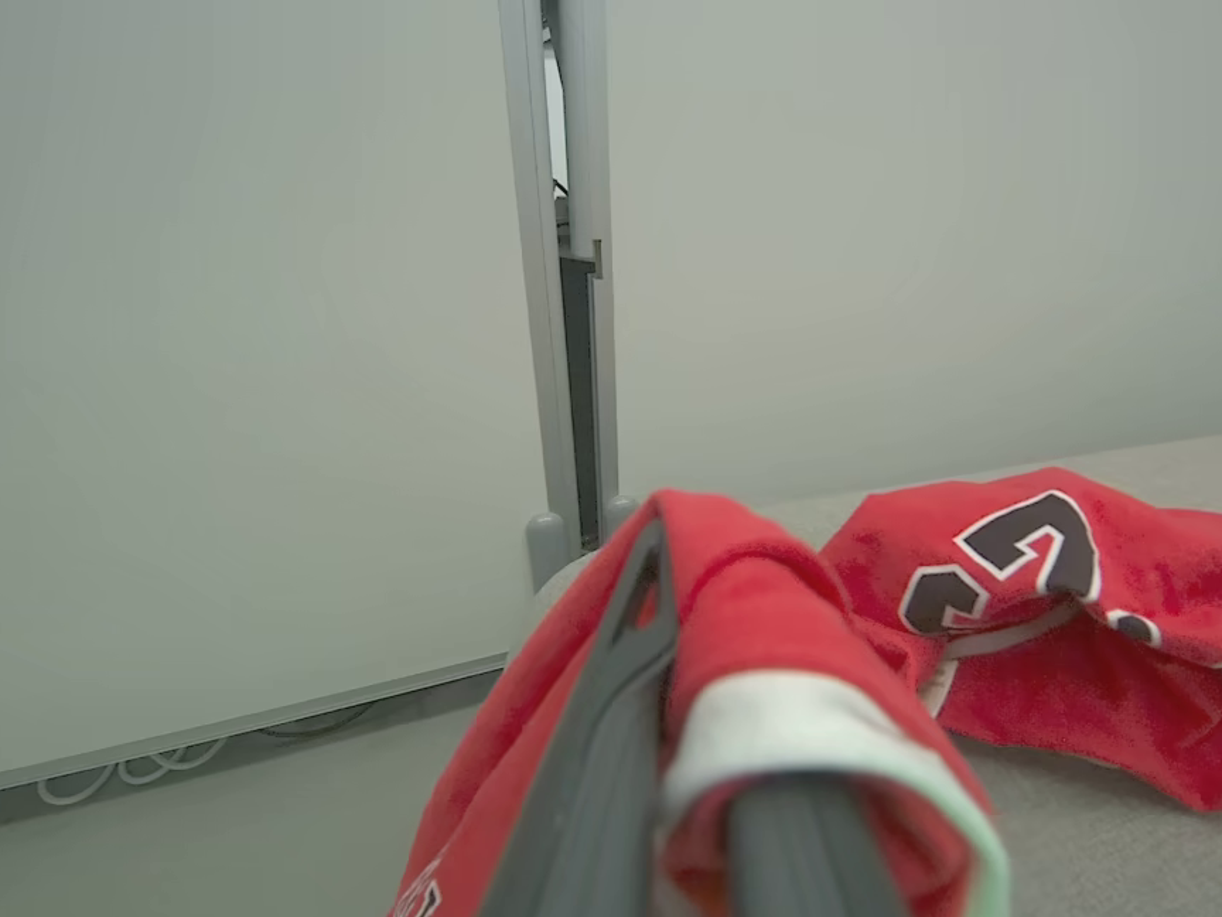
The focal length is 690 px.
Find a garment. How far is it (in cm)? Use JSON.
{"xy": [1215, 617], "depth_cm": 21.4}
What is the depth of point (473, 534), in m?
0.68
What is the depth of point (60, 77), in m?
0.42
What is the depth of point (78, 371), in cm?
49.6
